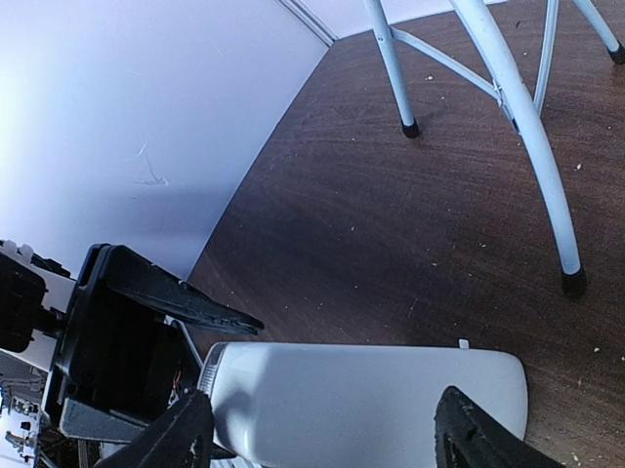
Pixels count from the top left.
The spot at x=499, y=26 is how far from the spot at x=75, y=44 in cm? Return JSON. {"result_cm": 73.2}
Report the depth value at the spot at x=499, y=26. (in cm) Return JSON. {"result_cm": 34.8}
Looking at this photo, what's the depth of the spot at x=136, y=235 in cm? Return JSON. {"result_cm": 62.8}
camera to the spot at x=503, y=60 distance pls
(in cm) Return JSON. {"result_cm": 12.4}
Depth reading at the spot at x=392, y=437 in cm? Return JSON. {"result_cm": 11.0}
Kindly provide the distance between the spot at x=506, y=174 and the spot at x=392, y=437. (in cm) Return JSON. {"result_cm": 25.5}
